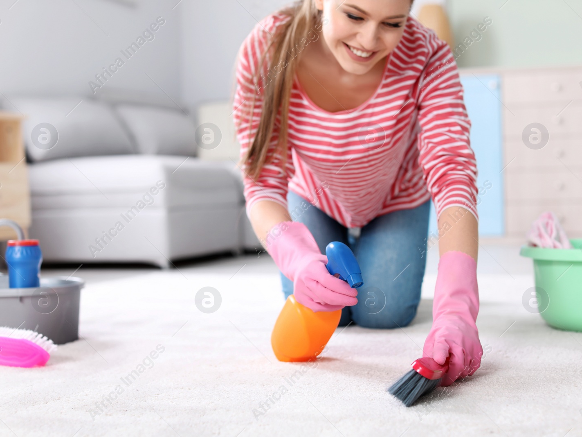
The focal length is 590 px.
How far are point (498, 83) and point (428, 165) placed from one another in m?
2.10

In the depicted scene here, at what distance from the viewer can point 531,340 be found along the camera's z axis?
1.04m

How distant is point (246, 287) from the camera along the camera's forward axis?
5.89 ft

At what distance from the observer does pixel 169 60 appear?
3720mm

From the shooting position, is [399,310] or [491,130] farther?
[491,130]

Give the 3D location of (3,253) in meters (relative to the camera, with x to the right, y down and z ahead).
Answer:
(-1.22, 0.15, 2.50)

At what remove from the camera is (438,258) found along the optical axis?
2.53 metres

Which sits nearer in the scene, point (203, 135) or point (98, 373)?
point (98, 373)

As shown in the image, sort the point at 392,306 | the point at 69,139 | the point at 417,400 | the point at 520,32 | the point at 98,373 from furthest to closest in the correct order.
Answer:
the point at 520,32 > the point at 69,139 > the point at 392,306 > the point at 98,373 > the point at 417,400

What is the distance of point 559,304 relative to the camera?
1078 mm

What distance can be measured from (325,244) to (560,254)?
47cm

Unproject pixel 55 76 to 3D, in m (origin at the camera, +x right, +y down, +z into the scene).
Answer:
(-1.16, -0.70, 2.88)

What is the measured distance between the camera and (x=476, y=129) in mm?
2860

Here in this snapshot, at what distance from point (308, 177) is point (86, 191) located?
1.37 meters

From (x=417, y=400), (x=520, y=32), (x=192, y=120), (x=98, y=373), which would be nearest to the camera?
(x=417, y=400)

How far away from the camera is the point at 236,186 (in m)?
2.72

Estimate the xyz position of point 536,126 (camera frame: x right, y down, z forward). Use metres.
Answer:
(1.17, -0.44, 2.79)

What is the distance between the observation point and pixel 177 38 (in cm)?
379

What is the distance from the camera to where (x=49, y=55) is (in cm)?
283

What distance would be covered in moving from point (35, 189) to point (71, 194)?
0.18 m

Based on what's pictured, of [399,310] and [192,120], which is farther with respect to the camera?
[192,120]

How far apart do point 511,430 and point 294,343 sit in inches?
14.1

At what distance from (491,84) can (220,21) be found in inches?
68.5
